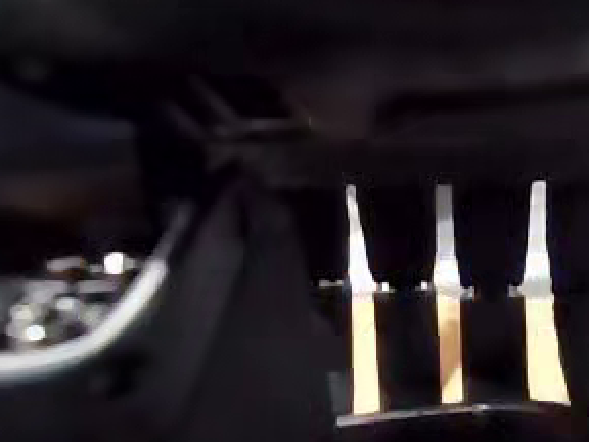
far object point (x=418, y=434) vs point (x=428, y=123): point (x=418, y=434)
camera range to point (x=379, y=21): 49mm
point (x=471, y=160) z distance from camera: 66mm
